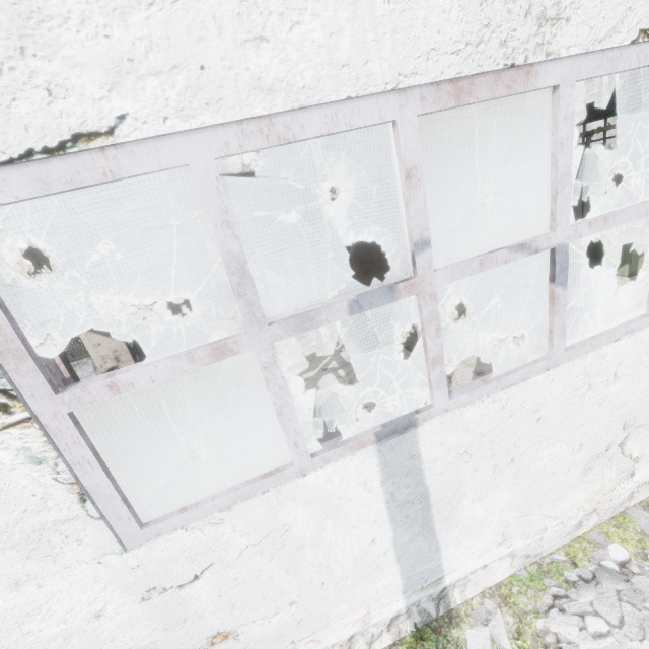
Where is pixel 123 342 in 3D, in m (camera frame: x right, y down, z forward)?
(-3.13, 0.28, 5.05)

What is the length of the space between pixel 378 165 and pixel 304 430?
18.2 m

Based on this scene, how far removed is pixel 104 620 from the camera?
2.46m

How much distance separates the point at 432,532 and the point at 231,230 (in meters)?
3.42

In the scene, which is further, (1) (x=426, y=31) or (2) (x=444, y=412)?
(2) (x=444, y=412)

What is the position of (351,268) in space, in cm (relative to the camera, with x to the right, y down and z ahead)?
(72, -150, 866)

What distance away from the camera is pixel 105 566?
7.64 ft

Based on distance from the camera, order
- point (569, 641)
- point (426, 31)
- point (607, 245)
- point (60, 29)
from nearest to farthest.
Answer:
point (60, 29) → point (426, 31) → point (569, 641) → point (607, 245)

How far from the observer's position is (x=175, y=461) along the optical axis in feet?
10.1

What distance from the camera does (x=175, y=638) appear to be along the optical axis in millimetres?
2711

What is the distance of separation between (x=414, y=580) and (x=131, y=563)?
9.06ft

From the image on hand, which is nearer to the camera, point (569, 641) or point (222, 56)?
point (222, 56)

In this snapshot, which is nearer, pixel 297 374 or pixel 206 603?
pixel 206 603

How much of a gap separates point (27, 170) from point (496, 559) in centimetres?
538

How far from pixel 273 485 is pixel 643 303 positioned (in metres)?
4.14

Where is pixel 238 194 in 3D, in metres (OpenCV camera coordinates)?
(-4.85, -7.37, 18.36)

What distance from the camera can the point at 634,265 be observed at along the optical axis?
10.4 metres

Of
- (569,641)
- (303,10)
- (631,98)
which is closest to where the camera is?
(303,10)

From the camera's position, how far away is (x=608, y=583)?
353 centimetres

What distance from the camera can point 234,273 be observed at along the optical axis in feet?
6.70

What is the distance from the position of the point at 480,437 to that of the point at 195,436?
2864 millimetres

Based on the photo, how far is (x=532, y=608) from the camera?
3631 millimetres

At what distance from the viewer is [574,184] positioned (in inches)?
417
